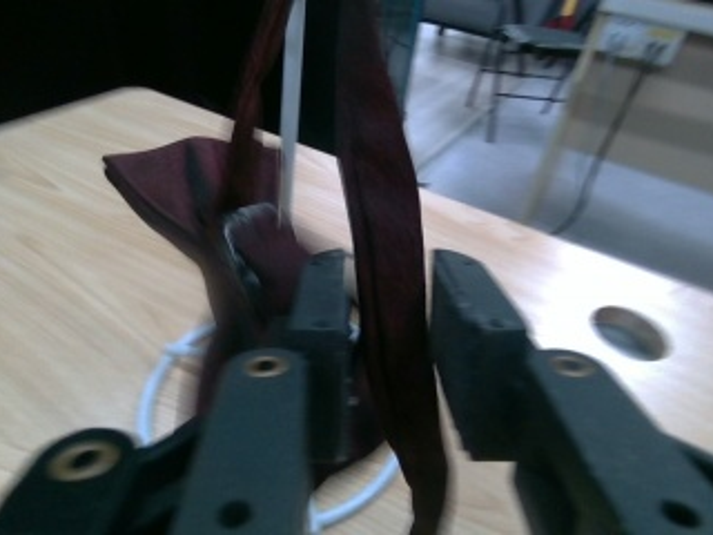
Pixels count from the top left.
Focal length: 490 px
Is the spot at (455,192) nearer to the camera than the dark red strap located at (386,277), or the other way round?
That would be the dark red strap located at (386,277).
